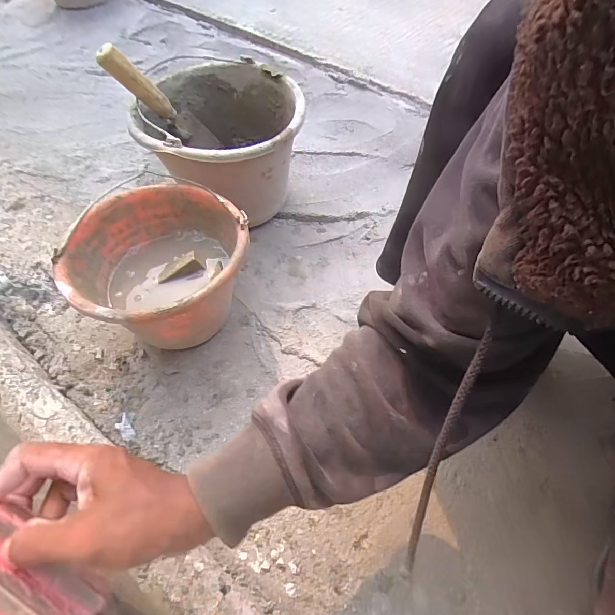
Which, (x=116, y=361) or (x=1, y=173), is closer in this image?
(x=116, y=361)

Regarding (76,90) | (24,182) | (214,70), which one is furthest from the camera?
(76,90)

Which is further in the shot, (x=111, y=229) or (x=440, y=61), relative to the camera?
(x=440, y=61)

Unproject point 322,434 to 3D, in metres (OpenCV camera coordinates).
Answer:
(0.011, 0.094, 0.276)

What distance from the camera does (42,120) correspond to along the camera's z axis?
951mm

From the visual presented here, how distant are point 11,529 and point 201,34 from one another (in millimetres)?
1411

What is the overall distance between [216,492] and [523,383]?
9.37 inches

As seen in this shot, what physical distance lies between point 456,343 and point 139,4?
1.628 meters

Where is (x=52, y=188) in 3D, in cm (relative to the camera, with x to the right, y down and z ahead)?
(-54.5, -25.5, 79.5)

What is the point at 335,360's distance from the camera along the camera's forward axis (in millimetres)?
304

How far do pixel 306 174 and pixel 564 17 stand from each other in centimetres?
72.3

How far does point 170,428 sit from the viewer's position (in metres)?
0.523

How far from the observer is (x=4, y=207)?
2.498 ft

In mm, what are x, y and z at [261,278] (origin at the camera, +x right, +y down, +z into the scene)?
(-82, -51, 663)

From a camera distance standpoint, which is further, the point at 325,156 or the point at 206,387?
the point at 325,156

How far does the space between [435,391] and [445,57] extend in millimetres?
1137

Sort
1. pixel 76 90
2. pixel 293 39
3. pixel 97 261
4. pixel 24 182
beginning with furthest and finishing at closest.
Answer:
pixel 293 39, pixel 76 90, pixel 24 182, pixel 97 261

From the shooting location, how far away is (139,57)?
3.618 ft

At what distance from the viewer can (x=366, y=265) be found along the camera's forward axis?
2.221 feet

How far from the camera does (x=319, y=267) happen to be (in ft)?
2.222

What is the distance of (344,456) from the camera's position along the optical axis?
0.277 metres

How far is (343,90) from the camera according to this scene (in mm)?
1007

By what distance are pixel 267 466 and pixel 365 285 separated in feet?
1.429
